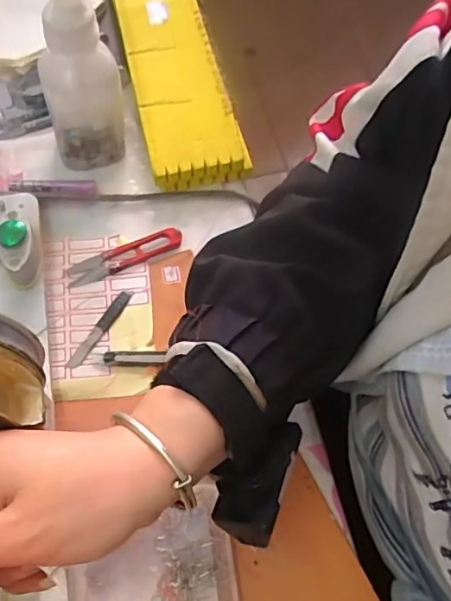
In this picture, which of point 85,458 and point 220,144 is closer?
point 85,458

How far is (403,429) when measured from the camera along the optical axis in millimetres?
271

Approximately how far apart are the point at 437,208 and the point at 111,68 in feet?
1.01

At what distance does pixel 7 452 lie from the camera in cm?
20.0

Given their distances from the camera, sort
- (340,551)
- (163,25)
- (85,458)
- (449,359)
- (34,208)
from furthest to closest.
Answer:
(163,25)
(34,208)
(340,551)
(449,359)
(85,458)

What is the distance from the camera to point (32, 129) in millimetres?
511

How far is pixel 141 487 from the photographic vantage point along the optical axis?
0.693 ft

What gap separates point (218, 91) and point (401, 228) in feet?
0.97

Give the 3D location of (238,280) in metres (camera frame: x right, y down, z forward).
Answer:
(0.005, -0.009, 0.278)

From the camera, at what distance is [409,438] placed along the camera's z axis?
10.52 inches

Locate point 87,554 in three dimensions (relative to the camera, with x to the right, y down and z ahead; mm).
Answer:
(-57, 104, 196)

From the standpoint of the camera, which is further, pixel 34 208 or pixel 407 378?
pixel 34 208

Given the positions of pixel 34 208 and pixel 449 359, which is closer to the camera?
pixel 449 359

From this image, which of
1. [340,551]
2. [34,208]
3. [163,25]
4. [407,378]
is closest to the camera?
[407,378]

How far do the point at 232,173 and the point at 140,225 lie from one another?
0.308 feet

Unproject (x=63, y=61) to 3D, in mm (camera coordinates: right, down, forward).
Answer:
(-124, -174, 404)

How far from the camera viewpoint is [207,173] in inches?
18.69

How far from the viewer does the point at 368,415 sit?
0.38 m

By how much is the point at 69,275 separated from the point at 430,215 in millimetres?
289

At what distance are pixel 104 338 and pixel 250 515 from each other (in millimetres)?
193

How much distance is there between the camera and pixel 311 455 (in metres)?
0.37

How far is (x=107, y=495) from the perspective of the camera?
0.661 feet

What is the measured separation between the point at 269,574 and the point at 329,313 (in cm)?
17.8
